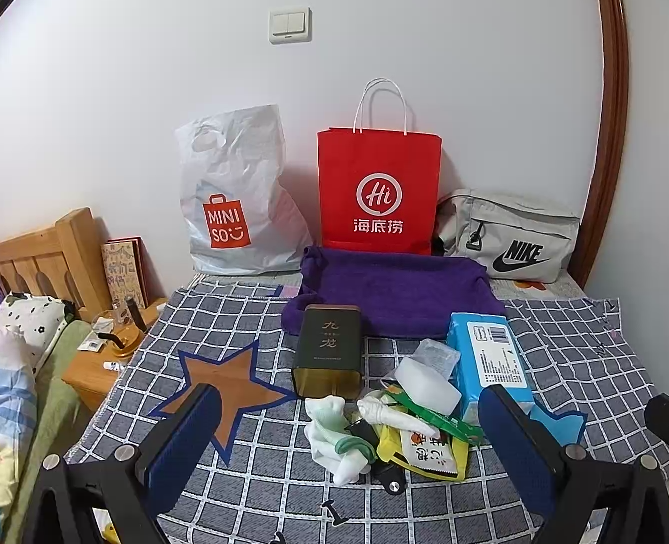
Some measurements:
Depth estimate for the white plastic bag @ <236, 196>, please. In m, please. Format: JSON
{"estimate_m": 0.495}
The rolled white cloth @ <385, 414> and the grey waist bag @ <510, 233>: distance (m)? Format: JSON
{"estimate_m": 0.480}
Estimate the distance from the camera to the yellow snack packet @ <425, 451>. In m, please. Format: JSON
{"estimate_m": 0.253}
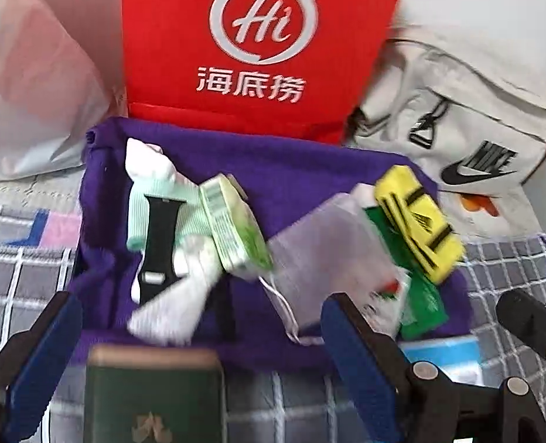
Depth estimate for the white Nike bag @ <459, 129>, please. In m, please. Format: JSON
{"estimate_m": 0.365}
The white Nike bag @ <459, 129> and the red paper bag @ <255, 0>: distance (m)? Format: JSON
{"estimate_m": 0.268}
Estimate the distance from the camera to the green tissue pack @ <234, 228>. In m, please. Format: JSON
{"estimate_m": 0.255}
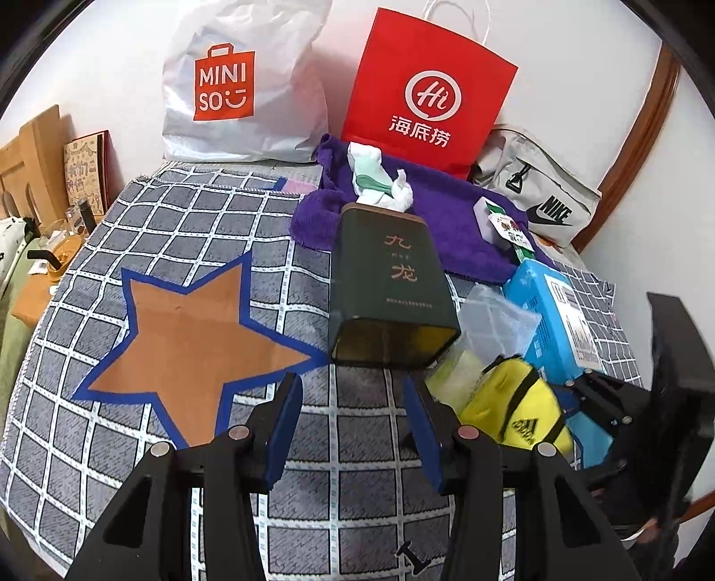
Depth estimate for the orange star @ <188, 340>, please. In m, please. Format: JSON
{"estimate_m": 0.174}
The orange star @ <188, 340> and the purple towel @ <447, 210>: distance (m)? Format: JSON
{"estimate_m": 0.377}
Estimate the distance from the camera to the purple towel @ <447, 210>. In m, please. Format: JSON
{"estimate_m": 0.381}
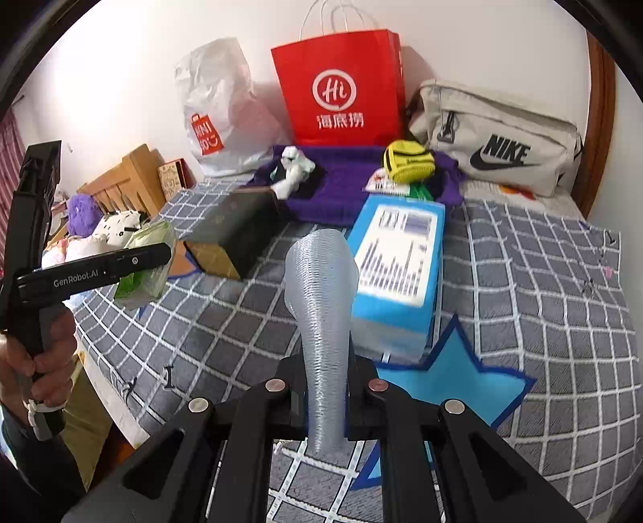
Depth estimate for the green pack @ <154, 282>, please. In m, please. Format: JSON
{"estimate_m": 0.165}
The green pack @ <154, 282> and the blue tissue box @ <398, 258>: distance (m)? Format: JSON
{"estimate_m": 0.203}
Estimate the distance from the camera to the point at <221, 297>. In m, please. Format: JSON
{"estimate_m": 0.281}
